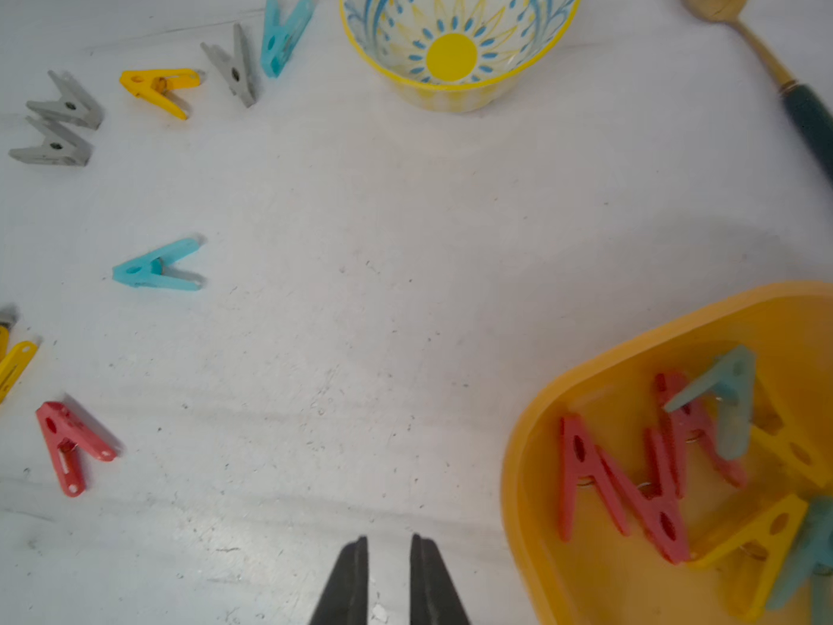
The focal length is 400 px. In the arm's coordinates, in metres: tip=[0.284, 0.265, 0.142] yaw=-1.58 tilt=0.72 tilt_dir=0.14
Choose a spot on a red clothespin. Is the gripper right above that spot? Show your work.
Red clothespin: pixel (65, 433)
Going straight down, the gripper lands at: (424, 496)
Offset right in the picture: about -0.218 m
Offset up in the picture: about 0.030 m
Picture right, in the arm's axes = (cos(yaw), sin(yaw)) = (cos(-1.58), sin(-1.58)) = (-0.009, -1.000)
Picture up, in the arm's axes = (-sin(yaw), cos(yaw)) = (1.000, -0.009)
Move = offset right * picture right + offset up * picture up = -0.218 * (-0.009, -1.000) + 0.030 * (1.000, -0.009) = (0.032, 0.218) m
Target = tip + move = (0.284, 0.265) + (0.032, 0.218) = (0.316, 0.483) m
Distance to move = sqrt(0.032^2 + 0.218^2) = 0.220 m
Lined up (within 0.02 m)? 0.220 >= 0.02, so no
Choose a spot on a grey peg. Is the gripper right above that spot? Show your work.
Grey peg: pixel (235, 68)
Going straight down, the gripper lands at: (424, 496)
Offset right in the picture: about -0.130 m
Offset up in the picture: about 0.265 m
Picture right, in the arm's axes = (cos(yaw), sin(yaw)) = (cos(-1.58), sin(-1.58)) = (-0.009, -1.000)
Picture up, in the arm's axes = (-sin(yaw), cos(yaw)) = (1.000, -0.009)
Move = offset right * picture right + offset up * picture up = -0.130 * (-0.009, -1.000) + 0.265 * (1.000, -0.009) = (0.266, 0.128) m
Target = tip + move = (0.284, 0.265) + (0.266, 0.128) = (0.550, 0.393) m
Distance to move = sqrt(0.266^2 + 0.128^2) = 0.295 m
Lined up (within 0.02 m)? 0.295 >= 0.02, so no
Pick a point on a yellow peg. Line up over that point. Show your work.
Yellow peg: pixel (1, 366)
Going straight down, the gripper lands at: (424, 496)
Offset right in the picture: about -0.276 m
Offset up in the picture: about 0.069 m
Picture right, in the arm's axes = (cos(yaw), sin(yaw)) = (cos(-1.58), sin(-1.58)) = (-0.009, -1.000)
Picture up, in the arm's axes = (-sin(yaw), cos(yaw)) = (1.000, -0.009)
Move = offset right * picture right + offset up * picture up = -0.276 * (-0.009, -1.000) + 0.069 * (1.000, -0.009) = (0.071, 0.275) m
Target = tip + move = (0.284, 0.265) + (0.071, 0.275) = (0.355, 0.540) m
Distance to move = sqrt(0.071^2 + 0.275^2) = 0.284 m
Lined up already (within 0.02 m)? 0.284 >= 0.02, so no
